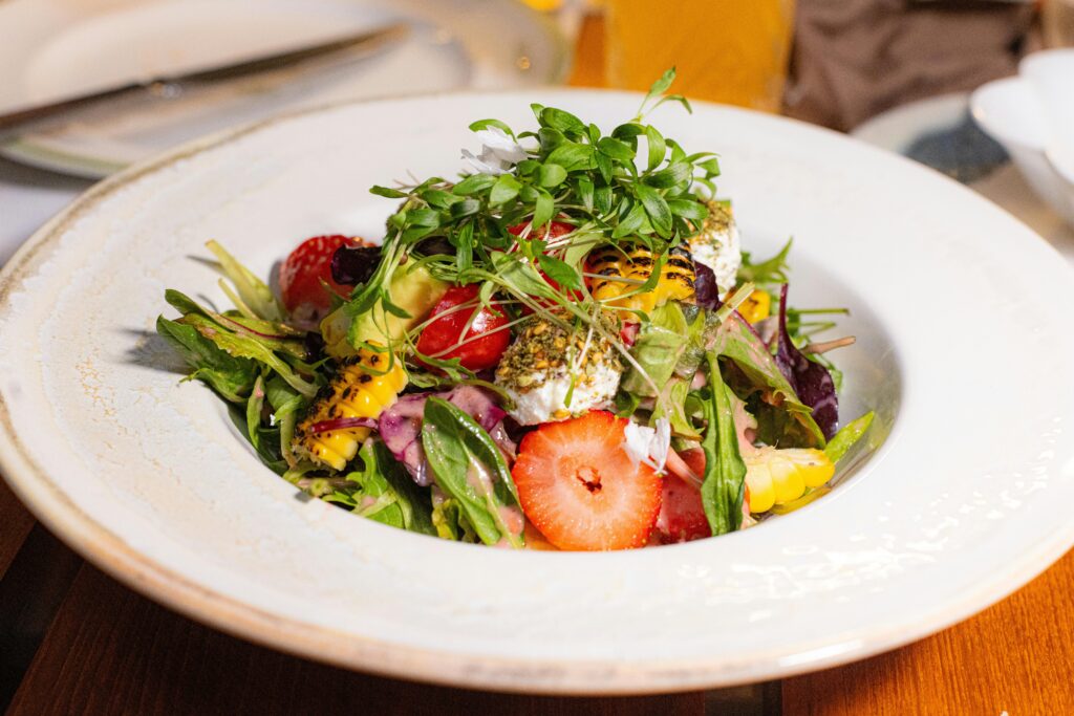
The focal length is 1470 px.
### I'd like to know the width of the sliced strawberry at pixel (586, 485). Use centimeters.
3.3 centimeters.

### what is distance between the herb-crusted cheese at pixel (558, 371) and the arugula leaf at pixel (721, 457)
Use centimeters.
4.4 centimeters.

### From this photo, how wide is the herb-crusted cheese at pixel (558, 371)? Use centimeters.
2.9 centimeters.

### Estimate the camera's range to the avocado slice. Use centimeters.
35.5 centimeters.

